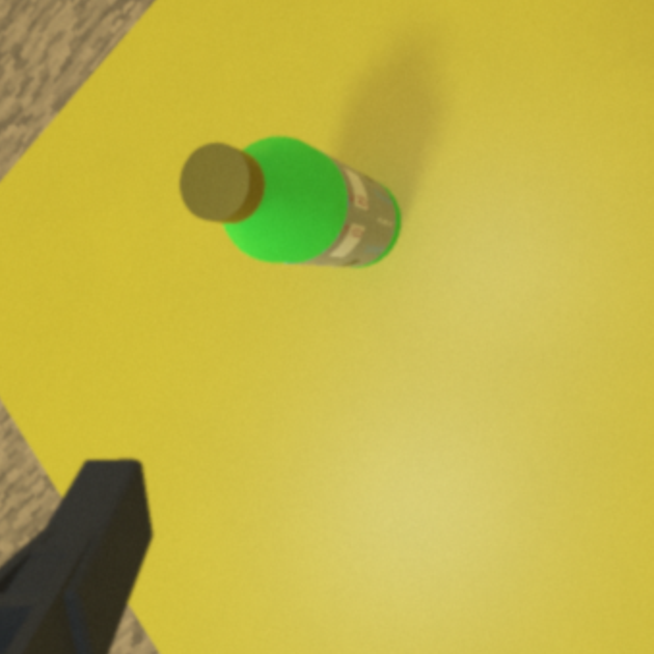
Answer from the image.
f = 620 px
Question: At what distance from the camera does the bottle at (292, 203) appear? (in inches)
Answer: Approx. 10.1 inches.

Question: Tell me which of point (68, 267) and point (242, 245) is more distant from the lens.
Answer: Point (68, 267).

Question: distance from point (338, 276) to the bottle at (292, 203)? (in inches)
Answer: Approx. 5.9 inches.

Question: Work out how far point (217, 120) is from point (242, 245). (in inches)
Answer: Approx. 7.4 inches.

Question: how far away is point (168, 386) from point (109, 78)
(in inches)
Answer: Approx. 9.2 inches.

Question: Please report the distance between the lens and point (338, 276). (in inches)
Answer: Approx. 16.0 inches.

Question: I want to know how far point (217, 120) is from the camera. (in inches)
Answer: Approx. 16.9 inches.

